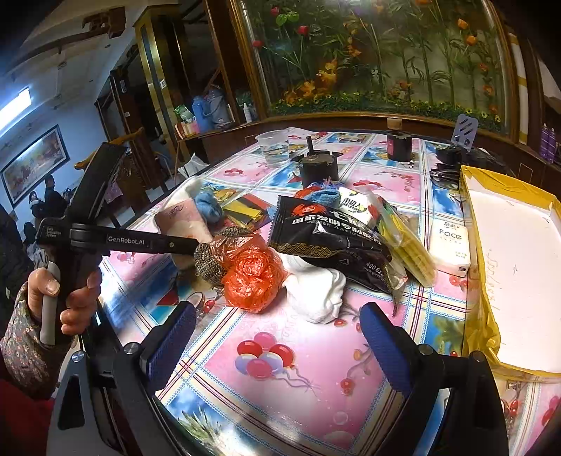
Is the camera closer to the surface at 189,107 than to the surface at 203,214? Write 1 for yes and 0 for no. 0
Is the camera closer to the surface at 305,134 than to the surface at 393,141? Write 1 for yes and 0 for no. 0
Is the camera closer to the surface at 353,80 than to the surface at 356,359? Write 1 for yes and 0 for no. 0
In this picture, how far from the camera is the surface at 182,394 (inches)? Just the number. 5.1
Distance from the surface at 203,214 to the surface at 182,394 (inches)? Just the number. 8.8
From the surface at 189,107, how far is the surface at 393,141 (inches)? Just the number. 86.1
